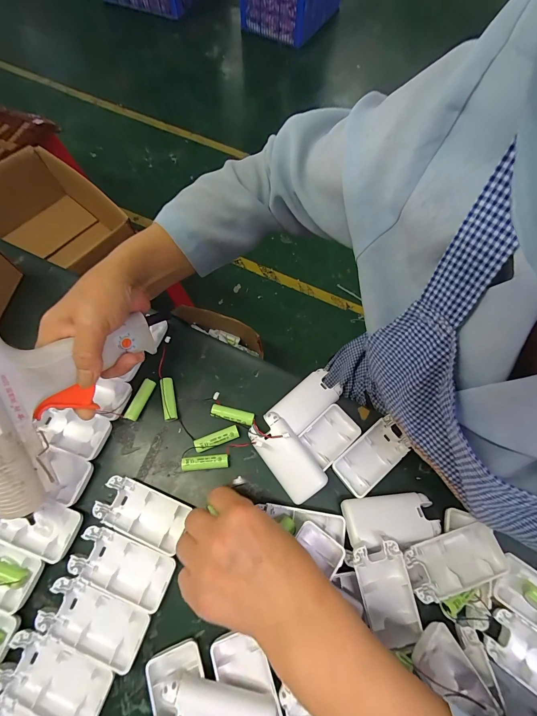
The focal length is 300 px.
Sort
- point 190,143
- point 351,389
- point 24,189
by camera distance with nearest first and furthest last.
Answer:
point 351,389 < point 24,189 < point 190,143

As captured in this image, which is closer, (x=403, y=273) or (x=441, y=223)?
(x=441, y=223)

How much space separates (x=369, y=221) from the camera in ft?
0.826

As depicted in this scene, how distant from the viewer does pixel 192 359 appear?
379mm

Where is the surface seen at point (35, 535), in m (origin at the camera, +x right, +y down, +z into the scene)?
(-0.233, 0.177, 0.300)

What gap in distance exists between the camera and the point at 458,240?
0.200 m

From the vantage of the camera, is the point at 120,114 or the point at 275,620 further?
the point at 120,114

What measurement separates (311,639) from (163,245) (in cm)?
33.7

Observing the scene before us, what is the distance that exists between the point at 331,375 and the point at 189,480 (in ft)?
0.891

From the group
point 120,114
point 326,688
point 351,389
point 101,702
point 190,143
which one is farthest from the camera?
point 120,114

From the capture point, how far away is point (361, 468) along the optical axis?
33.4cm

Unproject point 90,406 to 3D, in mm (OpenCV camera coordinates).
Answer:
(-176, 48, 296)

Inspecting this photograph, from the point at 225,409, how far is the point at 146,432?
9.4 cm

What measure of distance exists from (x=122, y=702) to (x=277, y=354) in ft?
3.253

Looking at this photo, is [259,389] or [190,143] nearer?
[259,389]

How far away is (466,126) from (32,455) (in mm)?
402

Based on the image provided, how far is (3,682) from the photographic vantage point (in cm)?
25.3

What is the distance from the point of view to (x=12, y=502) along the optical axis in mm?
259

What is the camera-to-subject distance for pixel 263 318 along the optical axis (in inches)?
48.91

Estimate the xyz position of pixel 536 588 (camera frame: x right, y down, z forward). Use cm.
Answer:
(25.7, 22.2, 28.9)

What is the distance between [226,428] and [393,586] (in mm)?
221

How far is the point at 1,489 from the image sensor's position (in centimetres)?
25.1

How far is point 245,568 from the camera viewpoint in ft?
0.704
